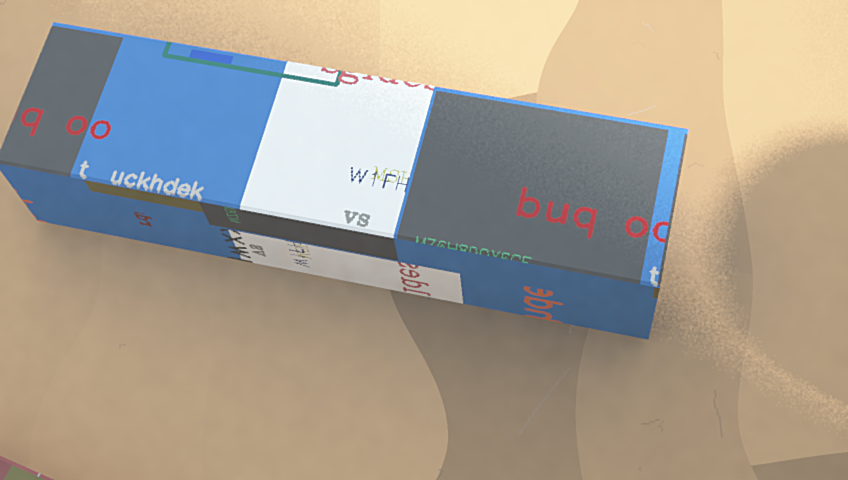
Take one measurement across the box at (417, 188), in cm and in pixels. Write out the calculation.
True size ~ 17.8 cm
Edge pixels: (14, 115), (669, 234)
Size in the image = sqrt((669 - 14)**2 + (234 - 115)**2) = 666 px
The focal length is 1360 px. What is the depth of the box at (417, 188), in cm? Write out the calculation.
Distance = focal length * true size / size in the image = 1360 * 17.8 / 666 = 36.3 cm
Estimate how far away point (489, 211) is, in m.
0.349
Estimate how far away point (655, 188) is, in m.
0.348
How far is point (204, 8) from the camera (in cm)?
42.7
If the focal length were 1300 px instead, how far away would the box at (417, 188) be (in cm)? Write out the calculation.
Distance = focal length * true size / size in the image = 1300 * 17.8 / 666 = 34.7 cm
